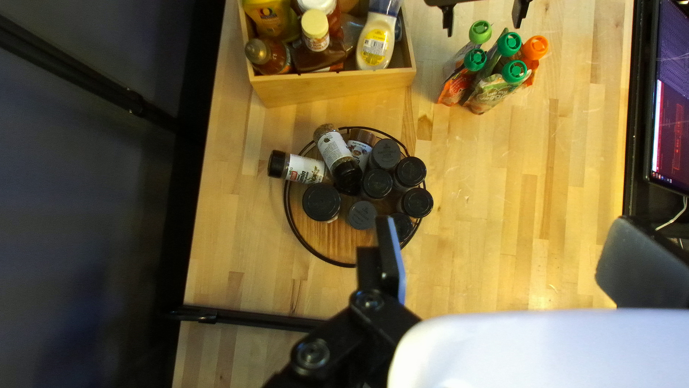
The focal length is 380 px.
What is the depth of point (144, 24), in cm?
73.9
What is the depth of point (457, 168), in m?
0.69
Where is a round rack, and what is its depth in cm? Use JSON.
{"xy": [331, 240], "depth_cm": 66.3}
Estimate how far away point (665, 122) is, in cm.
69.4
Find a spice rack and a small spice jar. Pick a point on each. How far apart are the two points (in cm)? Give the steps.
Spice rack: pixel (283, 89), depth ≈ 62.3 cm
Small spice jar: pixel (321, 199), depth ≈ 53.1 cm
Gap across the image ≈ 19.5 cm
Depth gap = 62.3 - 53.1 = 9.2 cm
Total distance = √(gap across the image² + depth gap²) = √(19.5² + 9.2²) = 21.6 cm
